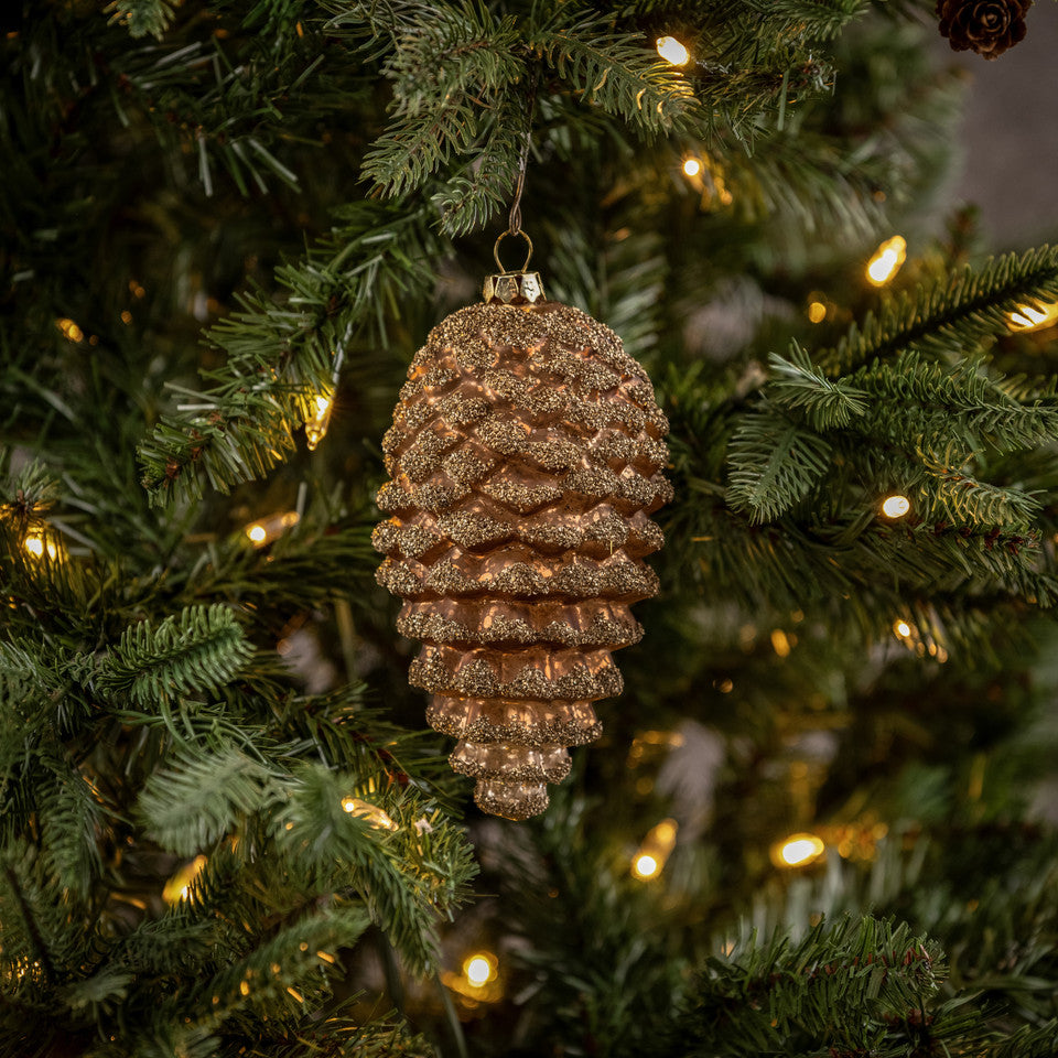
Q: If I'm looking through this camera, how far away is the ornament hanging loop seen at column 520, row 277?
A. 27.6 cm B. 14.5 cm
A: A
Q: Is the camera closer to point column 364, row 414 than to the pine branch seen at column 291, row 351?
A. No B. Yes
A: A
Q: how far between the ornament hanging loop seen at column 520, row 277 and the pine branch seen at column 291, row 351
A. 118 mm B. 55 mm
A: B
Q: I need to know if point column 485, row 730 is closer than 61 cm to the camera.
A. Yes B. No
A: A
